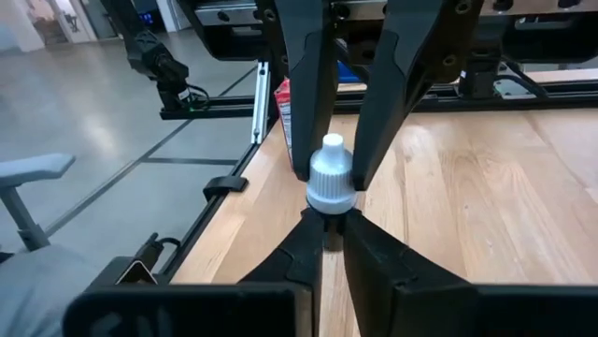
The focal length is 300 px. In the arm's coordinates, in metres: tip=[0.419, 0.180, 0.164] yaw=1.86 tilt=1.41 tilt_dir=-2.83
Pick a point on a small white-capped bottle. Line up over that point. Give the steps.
Small white-capped bottle: pixel (331, 176)
Spot straight below the gripper: (329, 221)
Gap right in the picture ≈ 0.002 m
Gap up in the picture ≈ -0.006 m (as if seen from straight overhead; perspective puts the point's pixel above the landing spot)
Picture right, in the arm's axes = (cos(yaw), sin(yaw)) = (cos(1.86), sin(1.86)) = (-0.285, 0.958)
Picture up, in the arm's axes = (-sin(yaw), cos(yaw)) = (-0.958, -0.285)
Move = gap right × picture right + gap up × picture up = 0.002 × (-0.285, 0.958) + (-0.006) × (-0.958, -0.285) = (0.005, 0.004) m
Target = tip + move = (0.419, 0.180) + (0.005, 0.004) = (0.424, 0.184) m
Length of the move = √(0.005² + 0.004²) = 0.006 m
Lined up to begin with (within 0.02 m)? 0.006 < 0.02, so yes
